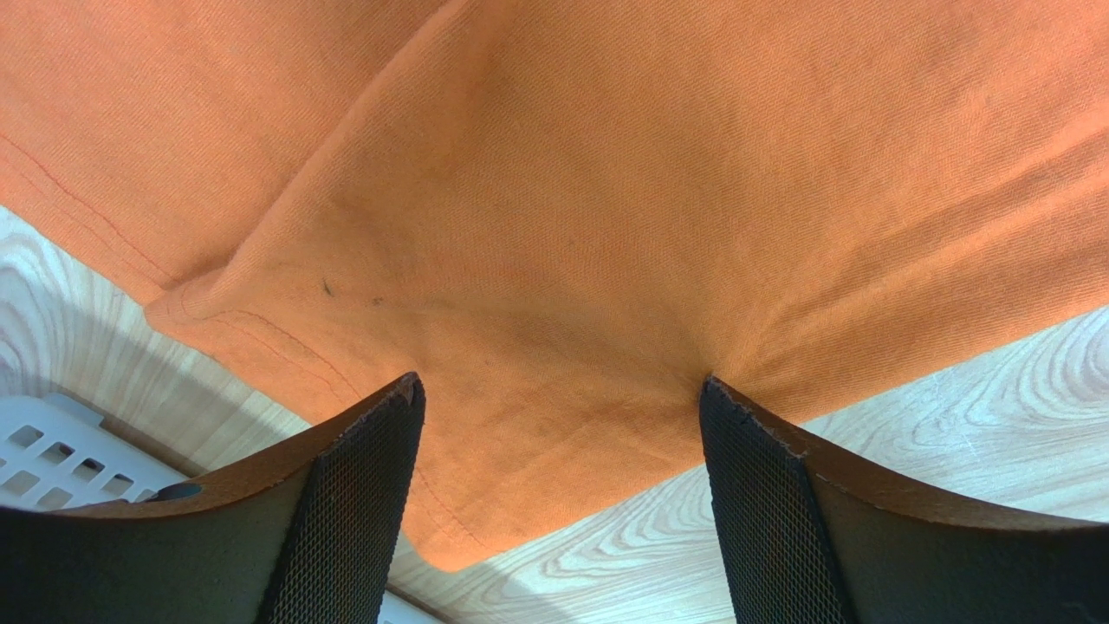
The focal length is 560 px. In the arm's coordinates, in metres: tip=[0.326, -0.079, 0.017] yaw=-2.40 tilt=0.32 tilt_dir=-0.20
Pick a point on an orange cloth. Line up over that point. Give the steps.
Orange cloth: at (564, 204)
Going straight down, the gripper lands at: (560, 386)
Offset right in the picture ≈ 0.001 m
Offset up in the picture ≈ 0.051 m
Picture right, in the arm's axes = (cos(yaw), sin(yaw)) = (cos(-2.40), sin(-2.40)) = (-0.737, -0.675)
Picture up, in the arm's axes = (-sin(yaw), cos(yaw)) = (0.675, -0.737)
Move = offset right * picture right + offset up * picture up = 0.001 * (-0.737, -0.675) + 0.051 * (0.675, -0.737) = (0.034, -0.038) m
Goal = tip + move = (0.326, -0.079) + (0.034, -0.038) = (0.360, -0.117) m
Length of the move = sqrt(0.034^2 + (-0.038)^2) = 0.051 m
Lined up before moving (within 0.02 m)? 0.051 >= 0.02, so no
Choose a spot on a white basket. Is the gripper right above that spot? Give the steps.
White basket: at (71, 466)
Going straight down, the gripper lands at: (560, 386)
Offset right in the picture ≈ -0.163 m
Offset up in the picture ≈ -0.049 m
Picture right, in the arm's axes = (cos(yaw), sin(yaw)) = (cos(-2.40), sin(-2.40)) = (-0.737, -0.675)
Picture up, in the arm's axes = (-sin(yaw), cos(yaw)) = (0.675, -0.737)
Move = offset right * picture right + offset up * picture up = -0.163 * (-0.737, -0.675) + (-0.049) * (0.675, -0.737) = (0.087, 0.146) m
Goal = tip + move = (0.326, -0.079) + (0.087, 0.146) = (0.413, 0.067) m
Length of the move = sqrt(0.087^2 + 0.146^2) = 0.170 m
Lined up (within 0.02 m)? 0.170 >= 0.02, so no
